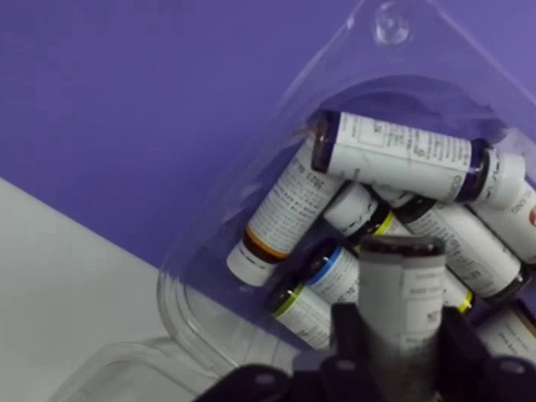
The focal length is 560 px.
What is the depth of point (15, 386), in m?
0.315
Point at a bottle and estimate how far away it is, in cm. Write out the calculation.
Position in the image: (438, 166)
Opposite edges: (314, 141), (518, 181)
Apparent size = √((518 - 314)² + (181 - 141)²) = 208 px
Real size ≈ 7.6 cm
Depth = focal length × real size / apparent size = 560 × 7.6 / 208 = 20.5 cm
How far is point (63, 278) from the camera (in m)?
0.287
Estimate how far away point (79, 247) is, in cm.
27.9
